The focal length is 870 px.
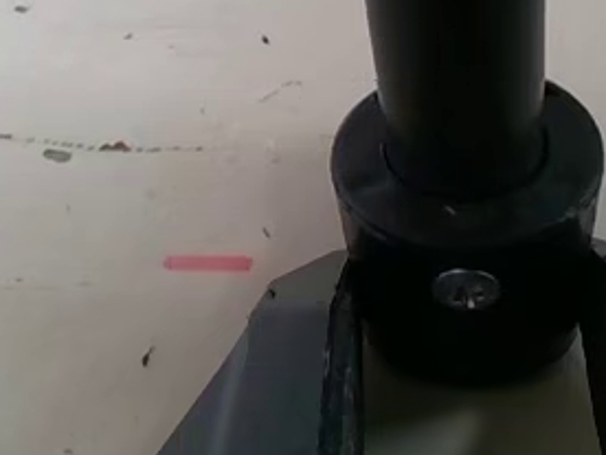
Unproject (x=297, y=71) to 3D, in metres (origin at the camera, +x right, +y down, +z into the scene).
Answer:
(-0.001, -0.025, 0.138)

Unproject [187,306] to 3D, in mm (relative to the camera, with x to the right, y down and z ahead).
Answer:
(-14, 10, 111)

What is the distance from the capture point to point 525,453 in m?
0.095

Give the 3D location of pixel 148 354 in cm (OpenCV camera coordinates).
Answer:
(-1.8, 1.5, 10.7)

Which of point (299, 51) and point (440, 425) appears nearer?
point (440, 425)

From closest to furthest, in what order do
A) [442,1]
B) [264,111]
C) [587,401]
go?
[442,1], [587,401], [264,111]

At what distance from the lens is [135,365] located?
106 millimetres

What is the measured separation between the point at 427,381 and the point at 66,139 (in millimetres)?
66

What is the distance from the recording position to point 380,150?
0.290 feet

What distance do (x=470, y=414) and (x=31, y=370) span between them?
5.2 cm

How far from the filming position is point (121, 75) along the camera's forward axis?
0.140 meters

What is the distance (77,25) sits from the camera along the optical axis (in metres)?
0.150

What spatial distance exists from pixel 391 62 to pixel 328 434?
1.28 inches

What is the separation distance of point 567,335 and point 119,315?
5.4cm

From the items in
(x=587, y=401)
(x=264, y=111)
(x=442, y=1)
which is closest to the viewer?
(x=442, y=1)

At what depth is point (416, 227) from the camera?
81mm

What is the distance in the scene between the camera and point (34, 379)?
0.106m

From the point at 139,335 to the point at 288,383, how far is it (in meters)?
0.043

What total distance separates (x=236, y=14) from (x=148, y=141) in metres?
0.033

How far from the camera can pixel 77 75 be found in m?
0.141

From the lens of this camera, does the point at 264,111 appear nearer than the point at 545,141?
No

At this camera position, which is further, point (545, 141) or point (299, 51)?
point (299, 51)

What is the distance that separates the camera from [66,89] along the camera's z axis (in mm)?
139
